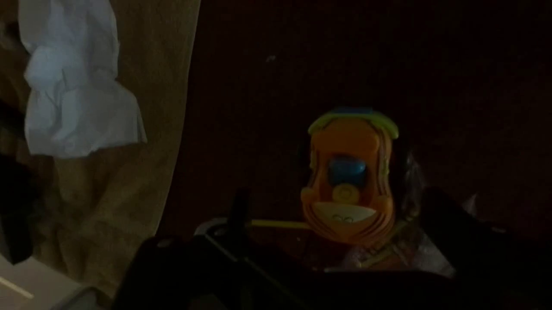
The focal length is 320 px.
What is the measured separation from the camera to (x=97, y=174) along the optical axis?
38.2 cm

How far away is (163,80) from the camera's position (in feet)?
1.046

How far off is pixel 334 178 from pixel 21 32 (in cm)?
30.9

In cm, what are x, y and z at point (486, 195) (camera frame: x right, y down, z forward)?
(17.3, 3.2, 26.3)

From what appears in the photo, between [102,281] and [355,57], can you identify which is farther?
[102,281]

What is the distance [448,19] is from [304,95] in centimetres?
12.4

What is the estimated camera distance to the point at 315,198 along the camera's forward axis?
0.820 ft

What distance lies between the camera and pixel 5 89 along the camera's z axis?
1.271ft

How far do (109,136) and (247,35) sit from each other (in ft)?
0.568

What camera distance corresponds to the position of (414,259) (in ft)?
0.843

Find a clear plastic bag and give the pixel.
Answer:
(431, 254)

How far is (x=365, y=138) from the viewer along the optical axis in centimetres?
22.3

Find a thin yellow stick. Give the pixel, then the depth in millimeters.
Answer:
[278,224], 331 millimeters

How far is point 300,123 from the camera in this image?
297 mm

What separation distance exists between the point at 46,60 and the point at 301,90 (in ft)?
0.772

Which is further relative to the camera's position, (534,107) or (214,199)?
(214,199)

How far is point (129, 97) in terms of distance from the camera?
1.086 ft

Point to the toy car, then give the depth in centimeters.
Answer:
[349, 181], 23.8 centimeters

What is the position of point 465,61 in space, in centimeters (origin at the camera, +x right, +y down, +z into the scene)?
(14.1, -7.2, 23.9)

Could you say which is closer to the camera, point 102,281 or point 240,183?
point 240,183
